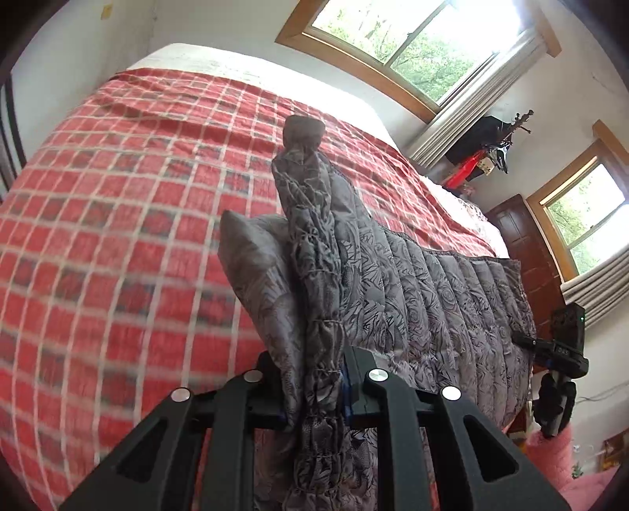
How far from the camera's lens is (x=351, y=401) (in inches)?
2.75

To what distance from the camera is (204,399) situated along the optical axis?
6.8 centimetres

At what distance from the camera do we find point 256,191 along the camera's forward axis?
351mm

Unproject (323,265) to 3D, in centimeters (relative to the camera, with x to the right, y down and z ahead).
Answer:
(0.3, -0.1, 9.0)

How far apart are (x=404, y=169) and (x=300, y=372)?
76.7cm

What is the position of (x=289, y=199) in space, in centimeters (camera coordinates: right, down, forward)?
(-1.1, -3.0, 10.3)

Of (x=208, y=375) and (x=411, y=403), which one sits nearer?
(x=411, y=403)

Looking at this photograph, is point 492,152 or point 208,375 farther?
point 492,152

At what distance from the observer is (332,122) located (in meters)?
0.606

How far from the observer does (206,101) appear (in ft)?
1.321

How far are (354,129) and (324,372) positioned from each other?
732mm

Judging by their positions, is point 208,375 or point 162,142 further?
point 162,142

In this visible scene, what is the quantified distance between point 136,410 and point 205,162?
13.79 inches

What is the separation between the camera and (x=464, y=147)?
5.712 feet

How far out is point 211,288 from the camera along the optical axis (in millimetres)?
255

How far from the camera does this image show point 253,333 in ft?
0.839

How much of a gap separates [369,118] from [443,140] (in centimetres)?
139.1

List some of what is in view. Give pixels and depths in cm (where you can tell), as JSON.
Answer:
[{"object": "dark wooden door", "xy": [527, 251]}, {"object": "red plaid cover", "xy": [117, 244], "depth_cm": 21.5}]
